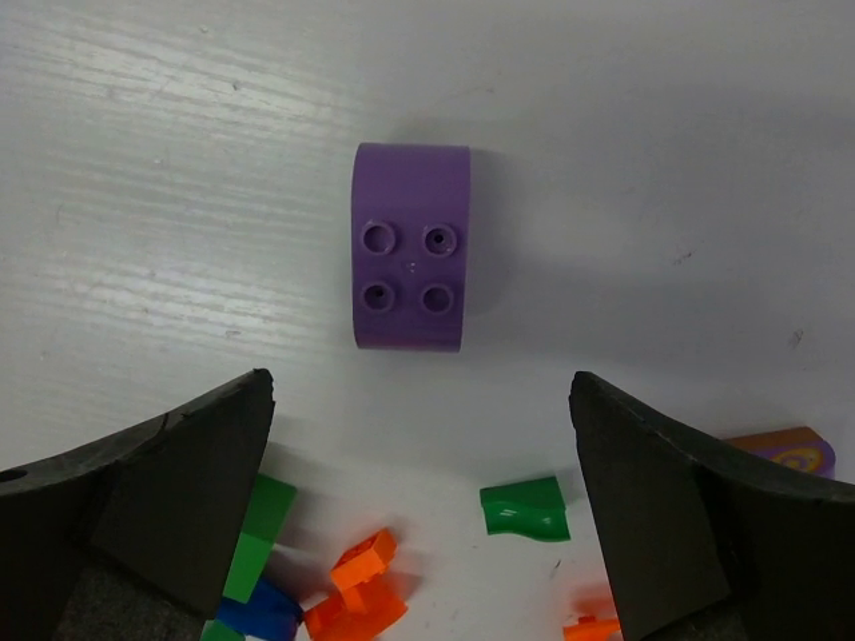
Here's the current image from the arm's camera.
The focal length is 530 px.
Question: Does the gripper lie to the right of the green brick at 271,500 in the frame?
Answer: Yep

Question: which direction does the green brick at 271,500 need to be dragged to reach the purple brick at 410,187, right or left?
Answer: Right

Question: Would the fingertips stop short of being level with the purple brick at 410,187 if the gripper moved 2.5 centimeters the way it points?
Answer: Yep

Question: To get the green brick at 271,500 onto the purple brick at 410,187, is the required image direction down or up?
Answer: Up

